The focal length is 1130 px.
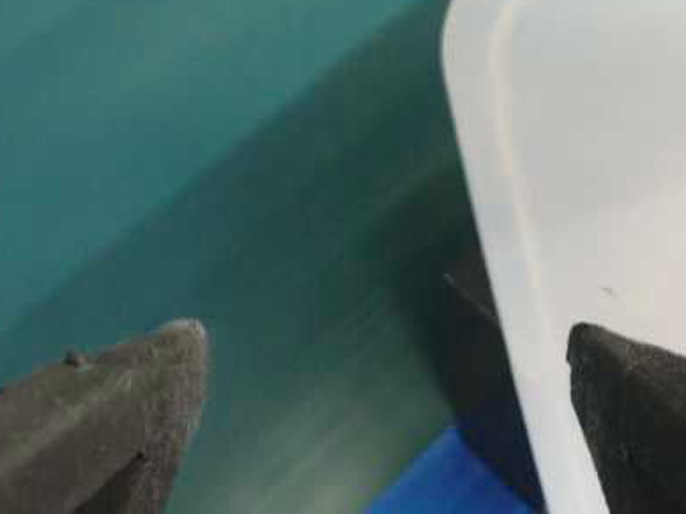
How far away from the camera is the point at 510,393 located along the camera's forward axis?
11.86 inches

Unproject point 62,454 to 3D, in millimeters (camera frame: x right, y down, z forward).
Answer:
(-28, 20, 113)

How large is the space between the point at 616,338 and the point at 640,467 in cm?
2.1

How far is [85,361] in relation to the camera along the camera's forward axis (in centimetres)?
14.1

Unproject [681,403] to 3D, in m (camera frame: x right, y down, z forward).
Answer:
(0.037, 0.016, 0.121)

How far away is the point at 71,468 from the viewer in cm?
11.6

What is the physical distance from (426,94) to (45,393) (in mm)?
181

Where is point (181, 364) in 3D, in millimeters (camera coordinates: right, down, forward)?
(-22, 15, 153)

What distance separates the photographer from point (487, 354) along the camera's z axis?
30.0 centimetres

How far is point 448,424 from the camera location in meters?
0.362

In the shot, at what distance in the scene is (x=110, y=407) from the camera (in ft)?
0.415

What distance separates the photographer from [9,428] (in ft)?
0.372

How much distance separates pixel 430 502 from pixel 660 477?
228 millimetres

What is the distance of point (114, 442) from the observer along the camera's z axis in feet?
0.420

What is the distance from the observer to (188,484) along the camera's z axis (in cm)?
30.5
